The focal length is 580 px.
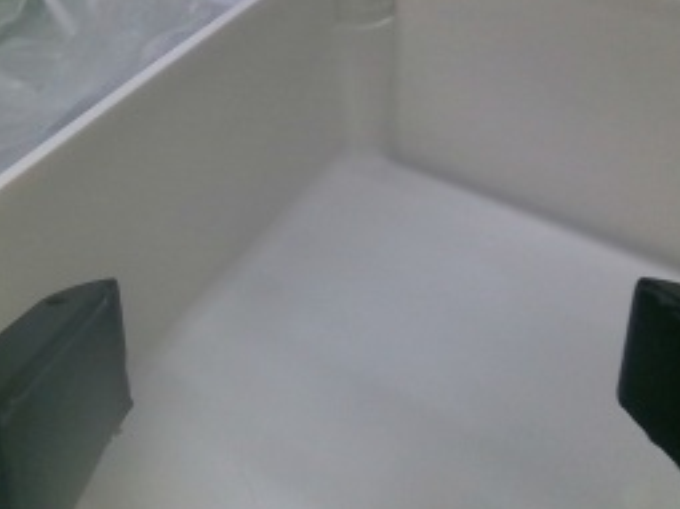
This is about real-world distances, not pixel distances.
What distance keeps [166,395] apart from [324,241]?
0.078 metres

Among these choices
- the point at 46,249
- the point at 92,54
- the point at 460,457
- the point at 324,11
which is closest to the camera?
the point at 46,249

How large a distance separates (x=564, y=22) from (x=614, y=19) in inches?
0.55

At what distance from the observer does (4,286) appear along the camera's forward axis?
132 millimetres

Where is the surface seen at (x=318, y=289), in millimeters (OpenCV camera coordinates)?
(-8, 12, 201)

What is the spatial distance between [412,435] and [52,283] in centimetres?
10.7

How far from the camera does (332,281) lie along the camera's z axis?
20.3 centimetres

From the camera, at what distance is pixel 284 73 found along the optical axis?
0.188 meters

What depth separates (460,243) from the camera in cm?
21.1

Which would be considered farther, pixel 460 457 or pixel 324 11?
pixel 324 11

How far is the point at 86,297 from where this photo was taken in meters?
0.084

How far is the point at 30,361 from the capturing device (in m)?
0.067

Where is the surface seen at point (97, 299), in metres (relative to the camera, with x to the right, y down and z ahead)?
(-0.036, 0.007, 0.084)

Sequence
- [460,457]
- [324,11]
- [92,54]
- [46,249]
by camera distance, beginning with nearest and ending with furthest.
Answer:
[46,249]
[460,457]
[324,11]
[92,54]

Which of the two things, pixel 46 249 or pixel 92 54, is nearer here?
pixel 46 249

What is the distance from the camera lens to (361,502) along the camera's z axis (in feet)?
0.516

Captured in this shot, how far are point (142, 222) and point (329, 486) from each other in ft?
0.299

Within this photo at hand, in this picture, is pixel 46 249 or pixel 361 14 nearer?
pixel 46 249

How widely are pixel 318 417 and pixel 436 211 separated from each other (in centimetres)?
9.1

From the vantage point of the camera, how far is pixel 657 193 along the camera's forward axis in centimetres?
19.0

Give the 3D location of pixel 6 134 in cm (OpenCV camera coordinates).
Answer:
(-15.3, -5.5, 26.0)

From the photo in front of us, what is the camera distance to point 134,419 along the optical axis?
17.4cm

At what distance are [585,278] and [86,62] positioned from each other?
243 mm
